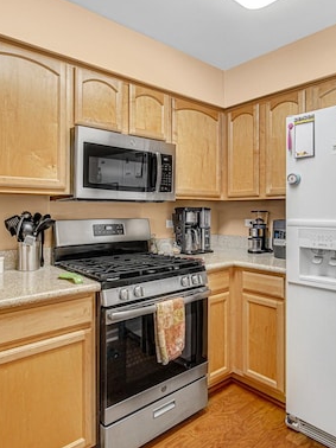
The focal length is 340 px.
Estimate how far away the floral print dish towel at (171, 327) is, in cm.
189.1
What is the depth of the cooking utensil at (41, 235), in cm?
203.7
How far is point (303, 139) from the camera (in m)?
1.89
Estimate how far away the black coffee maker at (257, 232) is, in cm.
284.0
